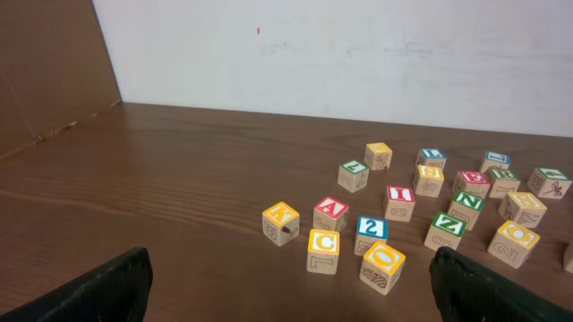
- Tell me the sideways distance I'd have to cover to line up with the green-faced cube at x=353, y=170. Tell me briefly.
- Approximately 3.4 inches to the right.
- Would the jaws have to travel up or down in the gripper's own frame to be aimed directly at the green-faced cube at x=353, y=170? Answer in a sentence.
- Shift down.
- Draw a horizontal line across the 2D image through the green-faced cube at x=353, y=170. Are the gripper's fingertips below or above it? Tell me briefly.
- In the 2D image, the gripper's fingertips are below the green-faced cube at x=353, y=170.
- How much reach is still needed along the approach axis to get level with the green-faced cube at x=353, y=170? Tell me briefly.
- 10.8 inches ahead.
